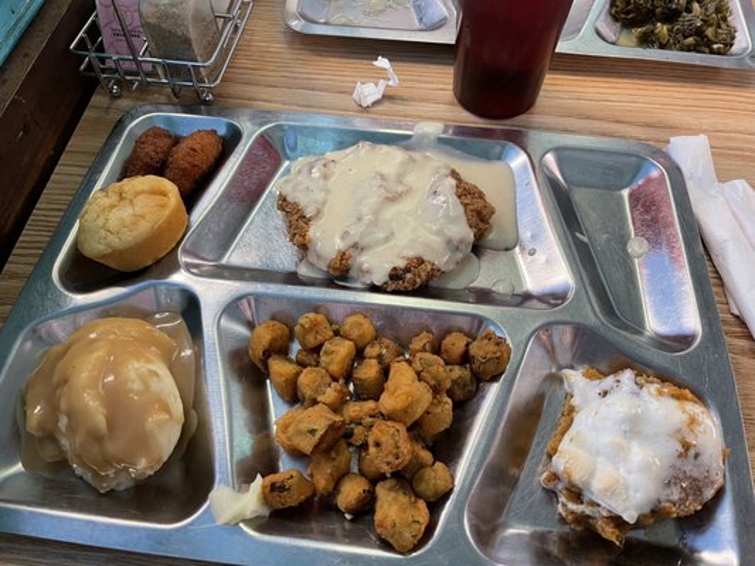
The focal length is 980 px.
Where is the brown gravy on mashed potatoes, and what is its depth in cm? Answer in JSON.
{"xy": [112, 401], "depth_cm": 48.9}
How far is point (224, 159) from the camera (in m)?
0.62
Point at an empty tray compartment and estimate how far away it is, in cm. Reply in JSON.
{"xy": [628, 242], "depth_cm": 59.3}
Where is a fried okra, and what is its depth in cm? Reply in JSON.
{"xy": [371, 415], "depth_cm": 50.4}
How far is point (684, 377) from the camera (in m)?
0.52
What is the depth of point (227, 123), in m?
0.63
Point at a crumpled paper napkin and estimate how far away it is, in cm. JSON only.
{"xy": [374, 89], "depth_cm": 65.6}
